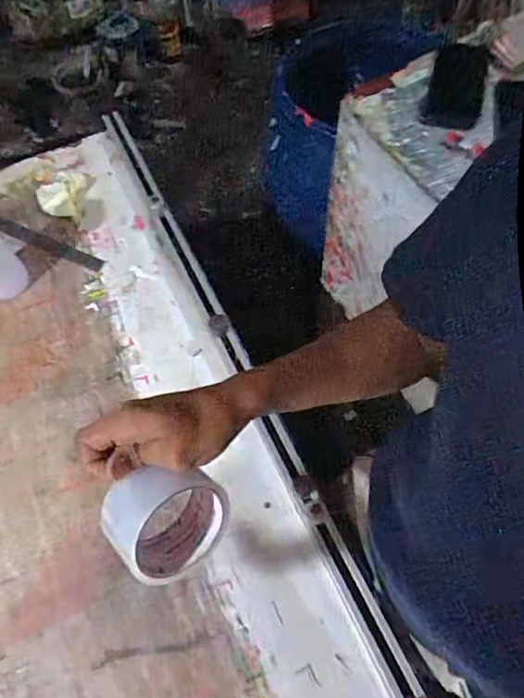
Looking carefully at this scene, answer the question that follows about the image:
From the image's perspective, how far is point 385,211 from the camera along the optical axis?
805 millimetres

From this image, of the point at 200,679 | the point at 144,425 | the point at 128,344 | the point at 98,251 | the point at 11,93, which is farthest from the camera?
the point at 11,93

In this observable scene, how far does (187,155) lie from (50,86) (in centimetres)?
77.1

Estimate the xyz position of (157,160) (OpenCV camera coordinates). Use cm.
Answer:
(-40.3, -72.9, 203.0)

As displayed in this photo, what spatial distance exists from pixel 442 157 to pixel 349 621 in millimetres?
628

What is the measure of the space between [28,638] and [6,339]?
0.47 metres

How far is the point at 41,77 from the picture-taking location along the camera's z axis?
6.800 ft

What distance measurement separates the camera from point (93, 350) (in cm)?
89.0

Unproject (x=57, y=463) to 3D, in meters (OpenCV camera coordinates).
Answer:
(-0.313, 0.175, 0.805)

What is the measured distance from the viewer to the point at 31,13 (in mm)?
2119

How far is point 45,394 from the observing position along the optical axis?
85.3cm

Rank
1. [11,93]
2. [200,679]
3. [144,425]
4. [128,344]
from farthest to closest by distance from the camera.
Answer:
[11,93]
[128,344]
[200,679]
[144,425]

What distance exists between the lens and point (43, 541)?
75.5 cm

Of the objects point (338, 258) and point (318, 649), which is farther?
point (338, 258)

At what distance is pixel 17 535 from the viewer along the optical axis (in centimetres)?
76.3

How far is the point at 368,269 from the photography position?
3.175ft

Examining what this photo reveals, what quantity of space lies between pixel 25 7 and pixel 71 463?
2.10 m

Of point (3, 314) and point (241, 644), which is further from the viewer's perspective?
point (3, 314)

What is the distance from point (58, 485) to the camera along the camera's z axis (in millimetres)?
789

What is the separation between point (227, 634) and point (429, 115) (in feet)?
2.53

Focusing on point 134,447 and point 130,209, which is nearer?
point 134,447

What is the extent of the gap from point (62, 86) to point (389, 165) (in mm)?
1875

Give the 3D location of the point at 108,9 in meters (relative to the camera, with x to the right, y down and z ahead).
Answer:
(-0.641, -1.419, 2.195)
